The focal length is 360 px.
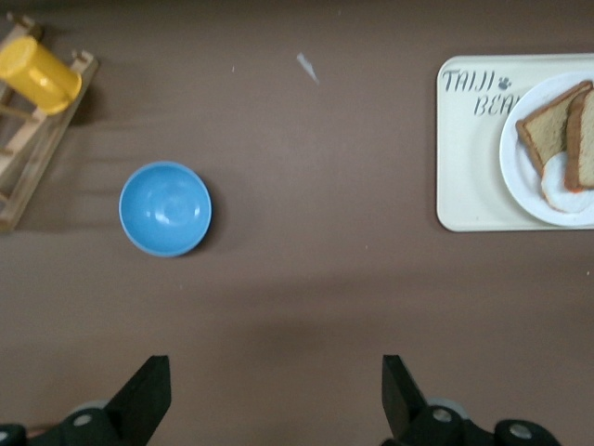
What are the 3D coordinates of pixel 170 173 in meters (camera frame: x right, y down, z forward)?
(-0.192, -0.080, 0.531)

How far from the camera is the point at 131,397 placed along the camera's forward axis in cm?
11.7

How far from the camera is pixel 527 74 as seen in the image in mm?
548

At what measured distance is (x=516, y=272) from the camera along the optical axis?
55.9 centimetres

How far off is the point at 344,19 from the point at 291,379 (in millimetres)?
570

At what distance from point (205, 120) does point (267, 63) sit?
13.0 cm

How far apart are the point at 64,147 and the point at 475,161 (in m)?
0.646

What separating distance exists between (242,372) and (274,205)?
0.893 feet

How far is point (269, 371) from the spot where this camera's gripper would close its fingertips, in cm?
44.8

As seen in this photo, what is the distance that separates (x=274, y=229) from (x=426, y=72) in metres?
0.337

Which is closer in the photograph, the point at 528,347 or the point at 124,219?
the point at 124,219

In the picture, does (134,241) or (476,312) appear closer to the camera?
(134,241)

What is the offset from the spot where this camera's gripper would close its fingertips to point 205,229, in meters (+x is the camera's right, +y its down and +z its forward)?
(-0.128, -0.058, 0.363)

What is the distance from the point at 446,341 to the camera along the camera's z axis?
22.29 inches

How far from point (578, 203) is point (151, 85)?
2.215ft

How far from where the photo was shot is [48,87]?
18.42 inches

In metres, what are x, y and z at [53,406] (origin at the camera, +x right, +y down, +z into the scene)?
(-0.406, 0.295, 0.587)

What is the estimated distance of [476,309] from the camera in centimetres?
56.2

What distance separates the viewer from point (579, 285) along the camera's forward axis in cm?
55.6

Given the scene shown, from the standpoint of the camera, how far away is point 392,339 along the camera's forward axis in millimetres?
570

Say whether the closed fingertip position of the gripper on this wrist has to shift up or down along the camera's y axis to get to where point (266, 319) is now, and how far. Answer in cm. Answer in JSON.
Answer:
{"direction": "down", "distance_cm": 8.4}

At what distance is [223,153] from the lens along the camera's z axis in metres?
0.560

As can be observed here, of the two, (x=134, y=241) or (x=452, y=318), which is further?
(x=452, y=318)

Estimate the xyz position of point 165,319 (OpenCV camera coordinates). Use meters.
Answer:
(-0.216, 0.148, 0.576)

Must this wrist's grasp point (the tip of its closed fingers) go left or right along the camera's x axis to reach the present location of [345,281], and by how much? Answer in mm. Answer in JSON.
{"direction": "right", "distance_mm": 82}
